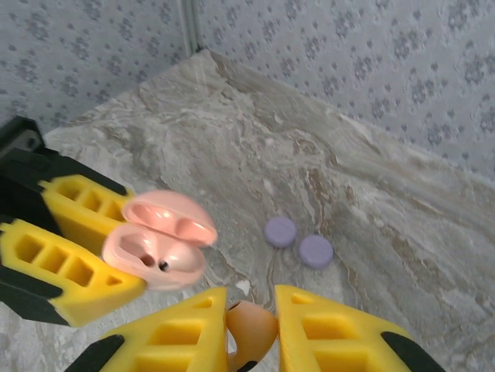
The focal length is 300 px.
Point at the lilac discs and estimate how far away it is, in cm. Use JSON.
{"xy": [279, 231], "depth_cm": 44.9}
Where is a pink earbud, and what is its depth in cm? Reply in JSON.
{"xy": [251, 327], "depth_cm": 8.5}
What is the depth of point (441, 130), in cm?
54.4
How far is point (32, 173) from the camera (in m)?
0.144
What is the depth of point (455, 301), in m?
0.399
